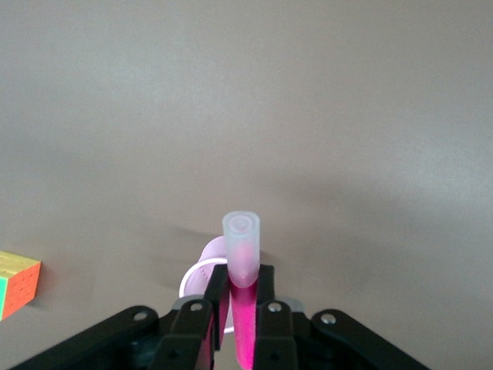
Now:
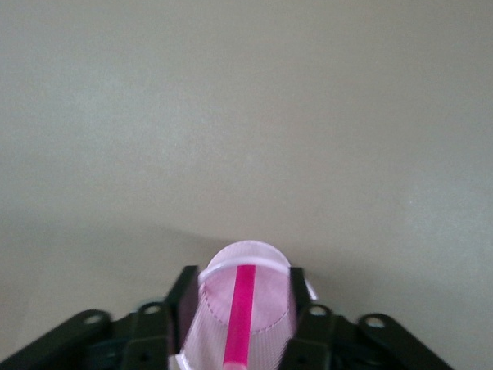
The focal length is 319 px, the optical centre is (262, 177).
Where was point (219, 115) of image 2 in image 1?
[207, 152]
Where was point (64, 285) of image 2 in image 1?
[118, 259]
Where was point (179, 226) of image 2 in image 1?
[185, 224]
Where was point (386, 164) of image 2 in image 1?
[320, 183]
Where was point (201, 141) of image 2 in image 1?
[195, 170]
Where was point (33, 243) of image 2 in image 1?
[97, 235]
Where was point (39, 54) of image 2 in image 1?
[85, 114]
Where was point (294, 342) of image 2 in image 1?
on the gripper
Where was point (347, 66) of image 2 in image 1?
[294, 114]
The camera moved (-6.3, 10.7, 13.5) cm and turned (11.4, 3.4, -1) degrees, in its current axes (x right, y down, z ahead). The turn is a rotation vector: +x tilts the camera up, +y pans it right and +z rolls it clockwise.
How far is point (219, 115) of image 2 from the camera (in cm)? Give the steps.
In image 1: (207, 152)
Lens distortion: small
Without the rotation = (207, 152) rotated by (-11.4, -3.4, 1) degrees = (187, 215)
Disparity in y = 215 − 115 = 100 px
Pixels from centre = 215 − 177 = 38 px
Depth = (focal length × move down − pixels from centre × move ahead) / disparity = (319 × 10.7 − 38 × 13.5) / 100 = (3413.3 − 513) / 100 = 2900.3 / 100 = 29.0 cm
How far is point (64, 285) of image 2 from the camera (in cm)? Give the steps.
In image 1: (118, 259)
Lens distortion: small
Without the rotation = (118, 259) rotated by (-11.4, -3.4, 1) degrees = (80, 332)
Disparity in y = 332 − 285 = 47 px
Pixels from centre = 332 − 177 = 155 px
Depth = (focal length × move down − pixels from centre × move ahead) / disparity = (319 × 10.7 − 155 × 13.5) / 47 = (3413.3 − 2092.5) / 47 = 1320.8 / 47 = 28.1 cm
